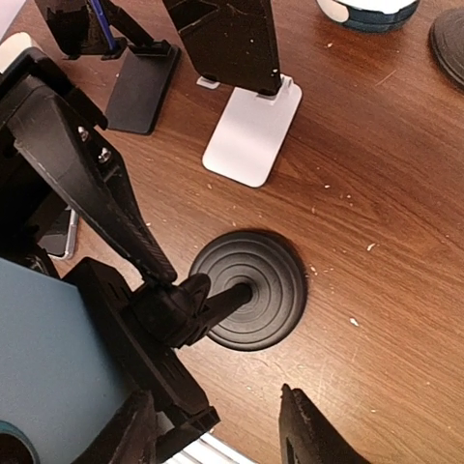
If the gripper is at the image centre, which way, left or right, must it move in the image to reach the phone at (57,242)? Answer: Left
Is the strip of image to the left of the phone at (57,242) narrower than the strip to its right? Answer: Yes
